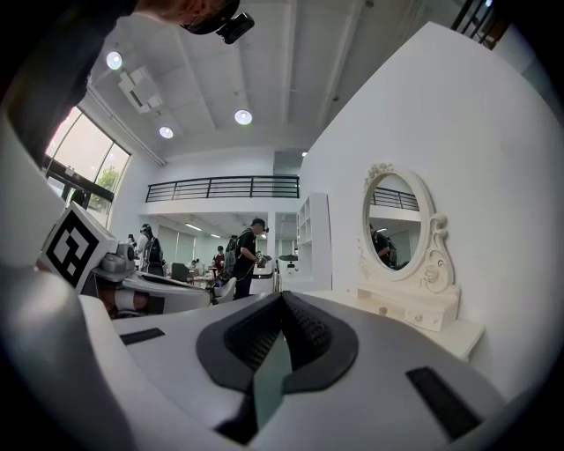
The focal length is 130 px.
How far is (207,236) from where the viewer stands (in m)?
5.390

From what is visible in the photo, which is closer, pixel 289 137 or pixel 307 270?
pixel 307 270

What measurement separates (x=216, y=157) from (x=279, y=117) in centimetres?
270.4

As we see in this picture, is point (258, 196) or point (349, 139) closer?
point (349, 139)

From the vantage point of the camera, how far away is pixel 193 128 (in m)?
3.812

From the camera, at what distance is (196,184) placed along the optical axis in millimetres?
3920

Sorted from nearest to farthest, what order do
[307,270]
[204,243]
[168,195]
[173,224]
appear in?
[307,270] < [168,195] < [173,224] < [204,243]

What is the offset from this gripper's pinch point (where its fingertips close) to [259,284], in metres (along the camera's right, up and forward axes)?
(-0.482, -1.196, 2.586)

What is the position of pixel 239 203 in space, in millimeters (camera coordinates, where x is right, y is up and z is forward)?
(-1306, 710, 3896)

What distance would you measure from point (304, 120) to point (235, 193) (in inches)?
144.40

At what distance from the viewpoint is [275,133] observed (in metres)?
4.354

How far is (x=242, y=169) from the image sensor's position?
13.800 feet

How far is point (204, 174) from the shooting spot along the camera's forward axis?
4.037 m

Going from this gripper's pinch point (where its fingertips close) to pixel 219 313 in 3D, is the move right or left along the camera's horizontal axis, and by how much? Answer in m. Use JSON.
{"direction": "left", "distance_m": 0.029}

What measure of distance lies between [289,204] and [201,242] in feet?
13.941

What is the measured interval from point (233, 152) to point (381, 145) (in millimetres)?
4875

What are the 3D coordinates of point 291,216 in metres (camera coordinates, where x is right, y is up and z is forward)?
(0.267, 0.311, 4.028)

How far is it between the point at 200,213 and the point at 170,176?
2121mm

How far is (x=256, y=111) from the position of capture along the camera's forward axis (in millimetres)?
3719

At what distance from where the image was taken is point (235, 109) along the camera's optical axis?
11.380ft

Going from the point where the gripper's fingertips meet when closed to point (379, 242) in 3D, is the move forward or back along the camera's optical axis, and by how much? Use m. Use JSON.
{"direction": "forward", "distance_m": 0.636}

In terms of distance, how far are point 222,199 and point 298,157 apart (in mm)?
3092

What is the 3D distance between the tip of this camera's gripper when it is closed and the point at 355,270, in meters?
1.132

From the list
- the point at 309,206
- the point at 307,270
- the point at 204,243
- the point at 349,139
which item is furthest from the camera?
the point at 204,243

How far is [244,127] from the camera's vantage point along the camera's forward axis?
4.253 metres

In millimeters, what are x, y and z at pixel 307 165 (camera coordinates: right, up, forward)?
(595, 1433, 2922)
